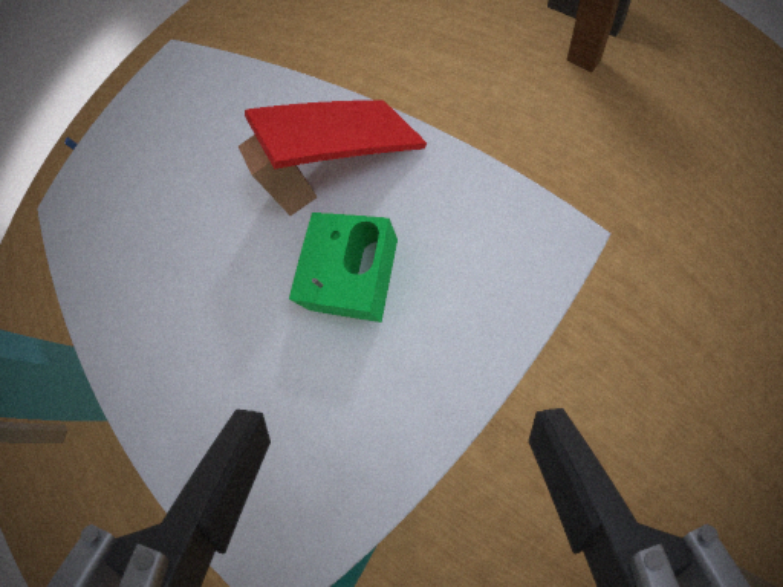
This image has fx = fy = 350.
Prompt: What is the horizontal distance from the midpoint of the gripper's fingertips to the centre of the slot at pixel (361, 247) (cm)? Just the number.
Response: 16

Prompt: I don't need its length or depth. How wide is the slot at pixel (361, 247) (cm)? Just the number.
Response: 3

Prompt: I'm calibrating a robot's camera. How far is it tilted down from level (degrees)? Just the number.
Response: 72

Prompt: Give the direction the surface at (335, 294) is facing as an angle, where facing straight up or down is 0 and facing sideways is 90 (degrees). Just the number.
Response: 0

